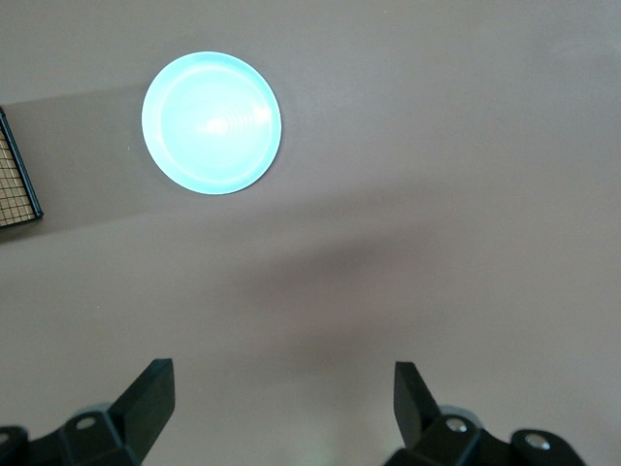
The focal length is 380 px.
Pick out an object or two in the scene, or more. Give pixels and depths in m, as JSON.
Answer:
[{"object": "pale blue plate", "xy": [212, 122], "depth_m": 0.520}, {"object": "wooden tray", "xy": [17, 185], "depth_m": 0.508}]

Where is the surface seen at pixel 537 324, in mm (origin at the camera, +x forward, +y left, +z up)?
(618, -372, -150)

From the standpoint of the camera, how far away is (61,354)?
583 mm

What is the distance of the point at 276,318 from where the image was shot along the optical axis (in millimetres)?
590

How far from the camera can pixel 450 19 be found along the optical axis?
508mm

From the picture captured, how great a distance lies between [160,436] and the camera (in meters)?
0.625

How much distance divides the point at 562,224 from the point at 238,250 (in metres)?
0.504

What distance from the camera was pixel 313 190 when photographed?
55.0 centimetres

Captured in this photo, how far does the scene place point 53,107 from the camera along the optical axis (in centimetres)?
50.4

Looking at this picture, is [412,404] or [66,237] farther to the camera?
[66,237]

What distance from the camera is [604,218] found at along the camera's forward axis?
22.99 inches

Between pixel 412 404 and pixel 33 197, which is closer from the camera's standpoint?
pixel 412 404

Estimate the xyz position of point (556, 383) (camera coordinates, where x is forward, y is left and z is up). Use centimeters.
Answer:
(64.5, -42.3, -25.9)

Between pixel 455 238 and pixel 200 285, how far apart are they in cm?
39.8

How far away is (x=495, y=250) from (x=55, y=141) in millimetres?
663

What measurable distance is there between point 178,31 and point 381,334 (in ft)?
1.742

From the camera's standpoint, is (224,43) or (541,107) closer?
(224,43)

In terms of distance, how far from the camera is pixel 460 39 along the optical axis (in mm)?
514
